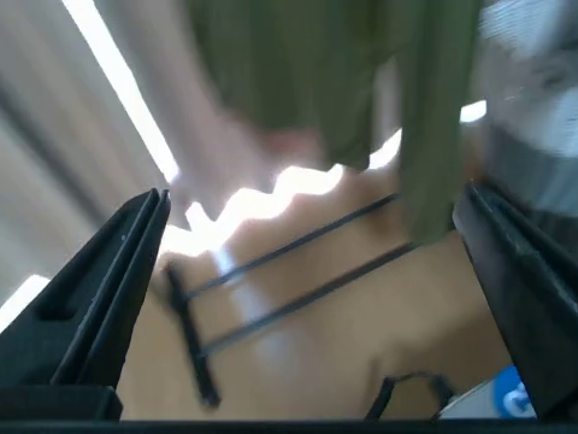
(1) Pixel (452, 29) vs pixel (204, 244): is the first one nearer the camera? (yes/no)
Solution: yes
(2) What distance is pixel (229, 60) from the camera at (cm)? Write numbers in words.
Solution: sixty-one centimetres
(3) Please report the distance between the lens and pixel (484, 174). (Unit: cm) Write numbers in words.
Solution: ninety-five centimetres
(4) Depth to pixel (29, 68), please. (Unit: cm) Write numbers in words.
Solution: seventy centimetres
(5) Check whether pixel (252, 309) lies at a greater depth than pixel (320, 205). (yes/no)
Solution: no
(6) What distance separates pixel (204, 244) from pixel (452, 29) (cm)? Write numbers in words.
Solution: eighty-eight centimetres
